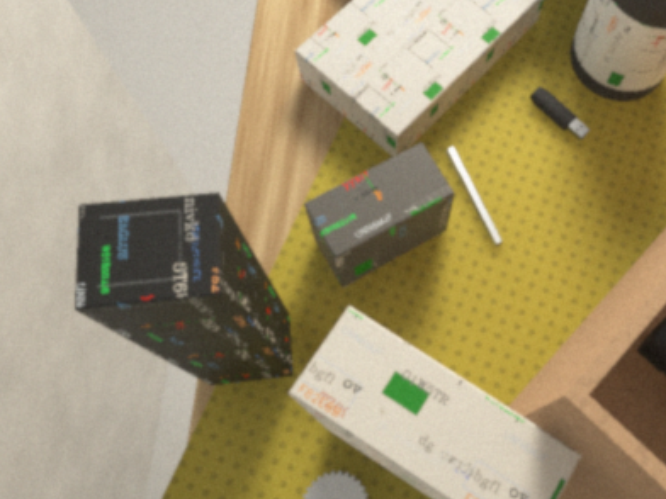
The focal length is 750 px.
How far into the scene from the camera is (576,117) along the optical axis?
473mm

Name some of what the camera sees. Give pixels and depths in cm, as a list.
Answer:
- box (435, 430): 25.7 cm

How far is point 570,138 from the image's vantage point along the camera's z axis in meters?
0.476

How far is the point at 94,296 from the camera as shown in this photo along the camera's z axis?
25.9cm

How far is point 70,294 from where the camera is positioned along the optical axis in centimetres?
83.1

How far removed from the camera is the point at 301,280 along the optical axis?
0.461 metres

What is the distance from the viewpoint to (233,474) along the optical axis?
0.432 meters

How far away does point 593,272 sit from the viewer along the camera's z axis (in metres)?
0.449
